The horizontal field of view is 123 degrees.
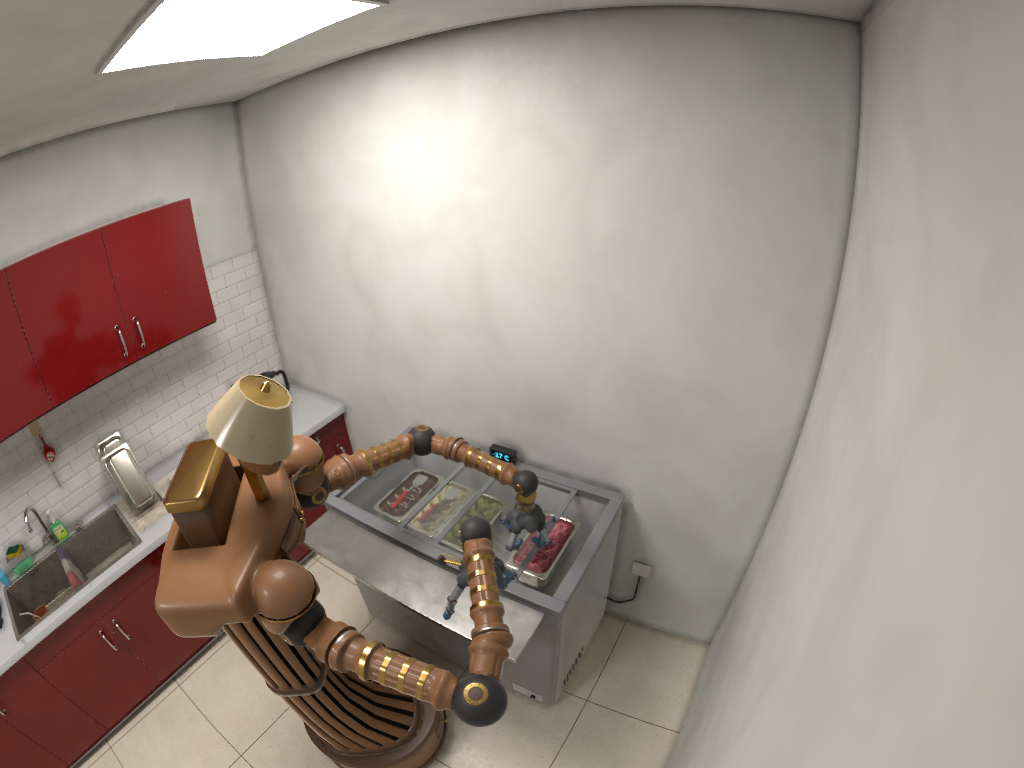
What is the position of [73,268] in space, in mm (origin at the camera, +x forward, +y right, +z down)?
(1280, -1722, -453)

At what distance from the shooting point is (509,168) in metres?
1.48

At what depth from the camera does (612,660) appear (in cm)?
202.7

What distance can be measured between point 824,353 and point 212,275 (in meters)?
2.77

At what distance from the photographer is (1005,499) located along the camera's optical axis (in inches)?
8.74

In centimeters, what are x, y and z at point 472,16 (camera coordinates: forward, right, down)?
(117.2, -12.2, -113.5)

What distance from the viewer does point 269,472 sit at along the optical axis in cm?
94.6

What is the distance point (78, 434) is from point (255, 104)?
186.9cm

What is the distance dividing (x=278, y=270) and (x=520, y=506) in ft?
6.17

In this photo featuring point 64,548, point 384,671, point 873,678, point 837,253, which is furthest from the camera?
point 64,548

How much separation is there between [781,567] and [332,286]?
2176 mm

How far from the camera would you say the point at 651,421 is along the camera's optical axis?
1.66m

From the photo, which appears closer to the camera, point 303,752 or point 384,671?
point 384,671

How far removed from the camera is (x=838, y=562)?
624mm

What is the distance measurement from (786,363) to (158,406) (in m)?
2.81

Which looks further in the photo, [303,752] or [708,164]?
[303,752]

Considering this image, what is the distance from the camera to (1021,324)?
0.765 feet

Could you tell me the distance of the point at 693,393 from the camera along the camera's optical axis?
5.001 feet

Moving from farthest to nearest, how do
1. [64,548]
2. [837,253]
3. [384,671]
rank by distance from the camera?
[64,548]
[837,253]
[384,671]

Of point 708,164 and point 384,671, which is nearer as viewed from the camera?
point 384,671

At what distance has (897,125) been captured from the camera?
58.4cm

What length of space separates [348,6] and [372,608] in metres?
2.49

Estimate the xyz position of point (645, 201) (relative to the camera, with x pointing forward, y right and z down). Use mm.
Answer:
(1320, 398, -544)
